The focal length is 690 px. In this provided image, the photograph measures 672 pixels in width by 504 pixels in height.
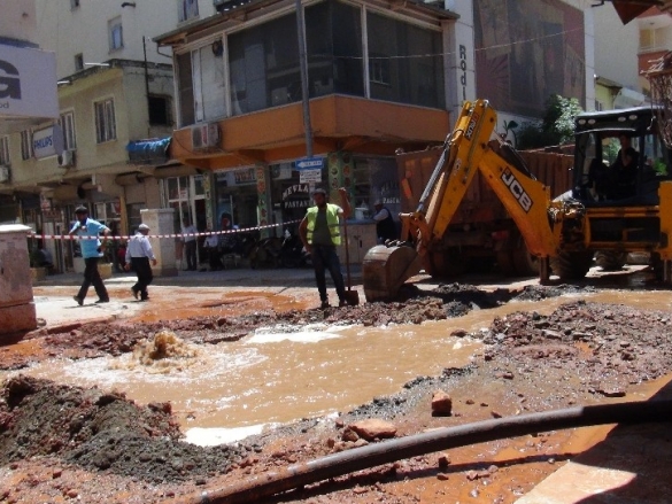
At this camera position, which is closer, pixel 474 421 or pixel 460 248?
pixel 474 421

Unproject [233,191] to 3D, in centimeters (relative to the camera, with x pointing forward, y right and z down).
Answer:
(2187, -320, -192)

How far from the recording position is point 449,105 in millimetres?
19607

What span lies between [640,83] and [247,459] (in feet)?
112

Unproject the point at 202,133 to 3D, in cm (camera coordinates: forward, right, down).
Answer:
(2005, -382, -341)

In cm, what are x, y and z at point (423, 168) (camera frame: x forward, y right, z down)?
(1342, 172, -165)

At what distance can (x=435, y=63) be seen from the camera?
19695mm

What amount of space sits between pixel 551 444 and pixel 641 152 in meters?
7.89

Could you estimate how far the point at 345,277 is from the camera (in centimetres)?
1561

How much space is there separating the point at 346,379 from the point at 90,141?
22.1 metres

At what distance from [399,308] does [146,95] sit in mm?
18011

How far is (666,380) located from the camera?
485 centimetres

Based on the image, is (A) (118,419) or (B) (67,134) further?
(B) (67,134)

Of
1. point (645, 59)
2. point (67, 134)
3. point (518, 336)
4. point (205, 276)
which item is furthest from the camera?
point (645, 59)

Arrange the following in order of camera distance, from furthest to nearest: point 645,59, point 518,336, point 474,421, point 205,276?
point 645,59 > point 205,276 > point 518,336 > point 474,421

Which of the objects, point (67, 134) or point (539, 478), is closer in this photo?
point (539, 478)

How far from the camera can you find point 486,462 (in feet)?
11.9

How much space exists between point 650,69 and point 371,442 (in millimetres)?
3477

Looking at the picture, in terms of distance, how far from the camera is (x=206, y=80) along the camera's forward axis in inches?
823

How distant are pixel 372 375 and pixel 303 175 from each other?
1040 cm

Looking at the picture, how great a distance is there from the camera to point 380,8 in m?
17.9

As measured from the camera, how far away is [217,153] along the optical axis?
20.2 meters

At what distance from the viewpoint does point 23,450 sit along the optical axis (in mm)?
4509
